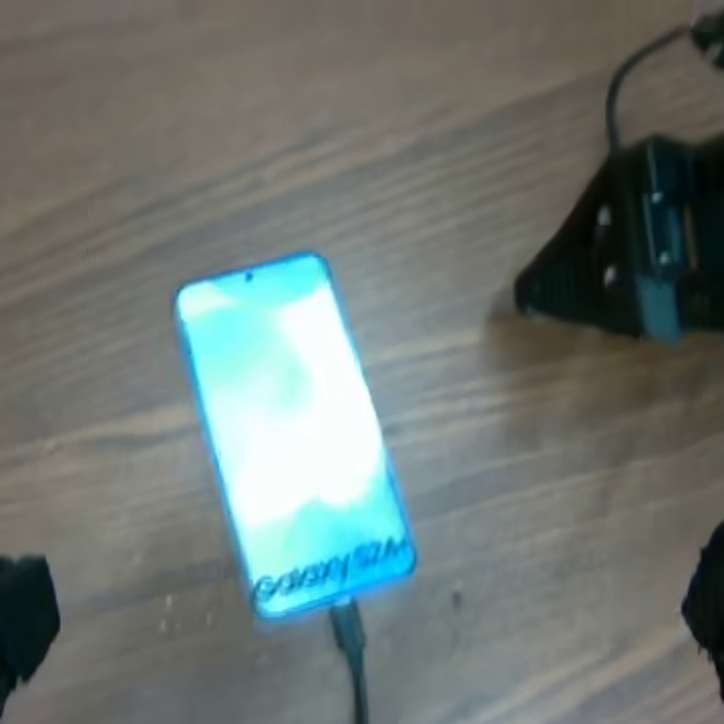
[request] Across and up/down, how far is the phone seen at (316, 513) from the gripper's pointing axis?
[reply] Left by 0.6 inches and down by 4.6 inches.
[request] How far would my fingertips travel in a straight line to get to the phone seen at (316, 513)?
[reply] 7.9 inches.
